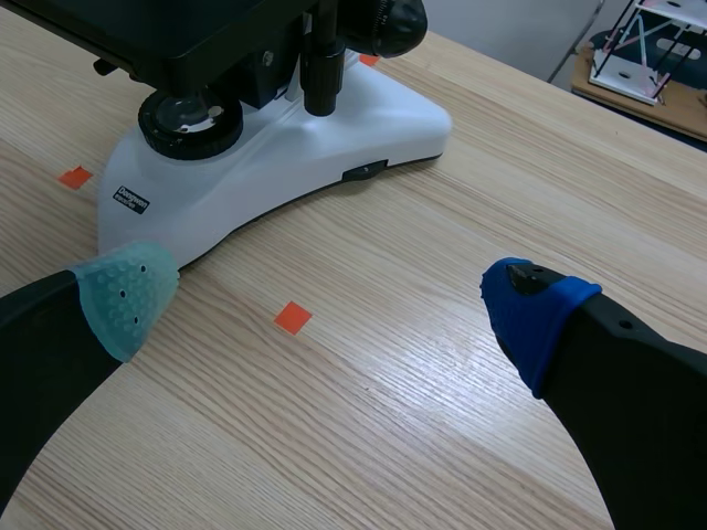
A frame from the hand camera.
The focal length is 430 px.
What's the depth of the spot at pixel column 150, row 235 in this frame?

around 26.9 cm

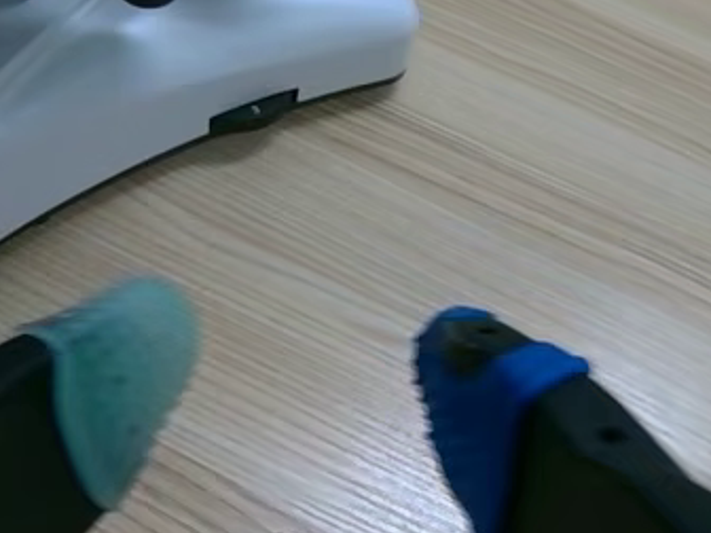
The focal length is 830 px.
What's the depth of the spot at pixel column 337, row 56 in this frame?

around 36.5 cm

